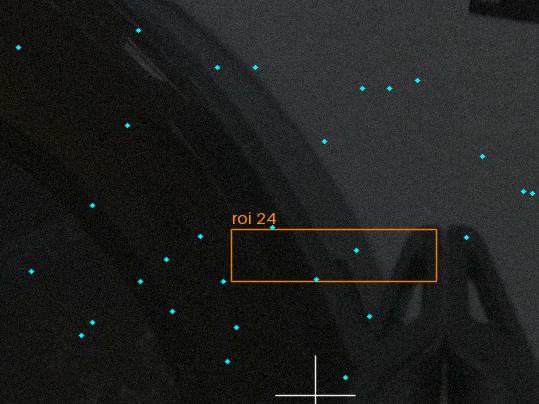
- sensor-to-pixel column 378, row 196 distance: 0.217m
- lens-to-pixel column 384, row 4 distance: 0.206m
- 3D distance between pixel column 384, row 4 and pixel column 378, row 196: 0.066m
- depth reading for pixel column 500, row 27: 0.188m
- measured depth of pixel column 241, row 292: 0.200m
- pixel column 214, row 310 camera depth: 0.209m
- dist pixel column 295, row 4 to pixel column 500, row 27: 0.073m
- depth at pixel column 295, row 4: 0.220m
